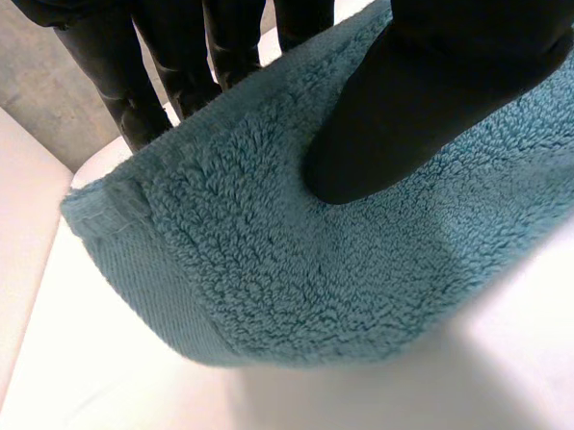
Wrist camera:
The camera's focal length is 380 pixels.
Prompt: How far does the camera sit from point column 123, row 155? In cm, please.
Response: Around 58.0 centimeters.

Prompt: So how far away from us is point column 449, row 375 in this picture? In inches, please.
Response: Approximately 5.9 inches.

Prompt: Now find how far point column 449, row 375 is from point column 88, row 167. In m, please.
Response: Roughly 0.641 meters in a straight line.

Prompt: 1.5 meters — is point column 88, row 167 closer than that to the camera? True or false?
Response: true

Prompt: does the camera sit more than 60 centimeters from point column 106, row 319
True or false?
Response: false

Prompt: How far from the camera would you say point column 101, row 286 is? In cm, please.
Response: That's 33.0 centimeters.

